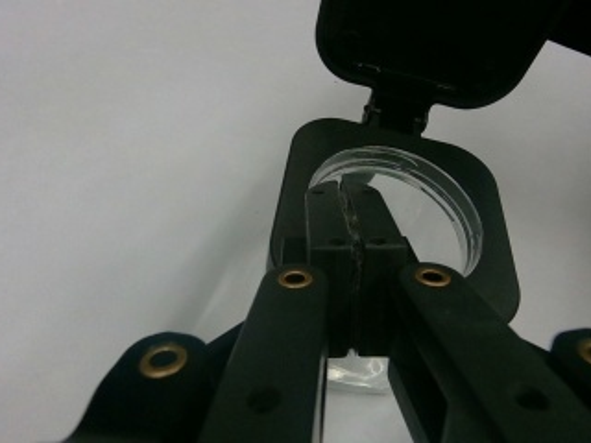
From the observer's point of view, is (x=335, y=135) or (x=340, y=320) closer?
(x=340, y=320)

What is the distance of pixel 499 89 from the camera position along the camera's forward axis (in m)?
0.132

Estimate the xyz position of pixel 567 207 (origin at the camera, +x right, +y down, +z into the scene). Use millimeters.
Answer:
(180, -9, 257)

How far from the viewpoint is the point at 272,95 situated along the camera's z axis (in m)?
0.277

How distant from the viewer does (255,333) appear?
0.064 m

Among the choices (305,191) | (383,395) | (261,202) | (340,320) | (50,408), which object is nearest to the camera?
(340,320)

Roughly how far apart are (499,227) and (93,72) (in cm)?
25.8

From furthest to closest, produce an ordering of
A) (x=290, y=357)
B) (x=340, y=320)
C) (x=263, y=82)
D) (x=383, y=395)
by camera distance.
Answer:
1. (x=263, y=82)
2. (x=383, y=395)
3. (x=340, y=320)
4. (x=290, y=357)

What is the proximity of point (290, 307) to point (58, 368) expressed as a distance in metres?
0.133

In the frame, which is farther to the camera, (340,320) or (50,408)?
(50,408)

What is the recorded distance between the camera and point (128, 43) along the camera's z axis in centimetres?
28.6

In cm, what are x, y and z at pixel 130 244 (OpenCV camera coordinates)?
(-7.8, 1.1, 19.3)

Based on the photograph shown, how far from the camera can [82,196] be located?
0.205m

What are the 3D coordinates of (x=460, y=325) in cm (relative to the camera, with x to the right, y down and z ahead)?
(2.6, 1.7, 6.3)

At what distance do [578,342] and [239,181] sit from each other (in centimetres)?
18.7

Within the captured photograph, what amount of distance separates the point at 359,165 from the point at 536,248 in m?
0.160

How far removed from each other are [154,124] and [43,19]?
13.3cm

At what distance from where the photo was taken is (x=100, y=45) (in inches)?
11.00

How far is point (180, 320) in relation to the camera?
0.176m

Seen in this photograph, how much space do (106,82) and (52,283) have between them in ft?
0.467

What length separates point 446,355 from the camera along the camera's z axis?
0.189 feet

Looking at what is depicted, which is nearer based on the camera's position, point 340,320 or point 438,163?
point 340,320

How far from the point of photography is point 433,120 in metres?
0.288
